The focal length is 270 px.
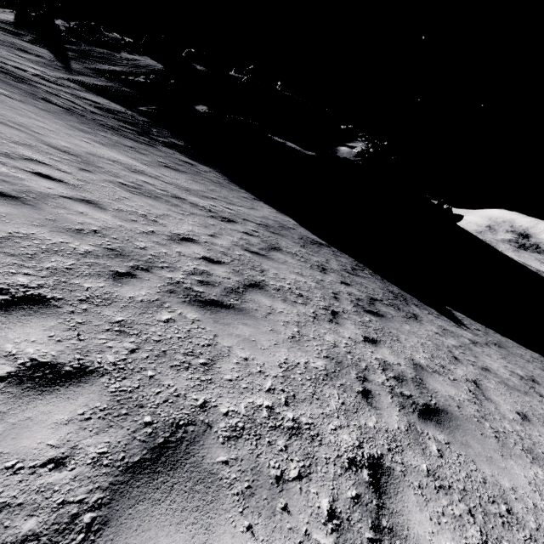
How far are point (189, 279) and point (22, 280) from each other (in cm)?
228

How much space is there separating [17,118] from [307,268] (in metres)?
11.2

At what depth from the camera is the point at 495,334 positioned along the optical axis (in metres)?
14.8

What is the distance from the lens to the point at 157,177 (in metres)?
11.6

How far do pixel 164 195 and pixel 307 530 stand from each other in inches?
385

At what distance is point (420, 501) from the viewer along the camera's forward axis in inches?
112

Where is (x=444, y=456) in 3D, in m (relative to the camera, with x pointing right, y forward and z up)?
(2.36, 3.73, -2.52)

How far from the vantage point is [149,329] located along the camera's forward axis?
3305mm

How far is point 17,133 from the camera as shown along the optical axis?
7863 millimetres

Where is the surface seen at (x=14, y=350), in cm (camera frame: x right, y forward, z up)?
(-219, 231, -67)

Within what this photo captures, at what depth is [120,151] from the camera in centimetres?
1238

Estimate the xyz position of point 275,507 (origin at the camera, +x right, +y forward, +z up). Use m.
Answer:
(0.03, 2.15, -1.85)

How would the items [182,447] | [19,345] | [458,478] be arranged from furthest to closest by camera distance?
[458,478], [19,345], [182,447]

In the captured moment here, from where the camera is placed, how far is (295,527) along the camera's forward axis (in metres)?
2.08

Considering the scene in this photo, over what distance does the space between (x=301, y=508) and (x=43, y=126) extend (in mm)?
13793

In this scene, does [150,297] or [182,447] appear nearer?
[182,447]

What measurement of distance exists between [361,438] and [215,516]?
2060 millimetres

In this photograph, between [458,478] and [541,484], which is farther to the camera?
[541,484]

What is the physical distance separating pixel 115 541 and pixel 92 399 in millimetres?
1010

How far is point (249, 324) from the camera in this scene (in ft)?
14.8

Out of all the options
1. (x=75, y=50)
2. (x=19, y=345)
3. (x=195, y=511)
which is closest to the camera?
(x=195, y=511)

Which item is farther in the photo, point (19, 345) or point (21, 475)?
point (19, 345)

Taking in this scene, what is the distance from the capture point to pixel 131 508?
174cm
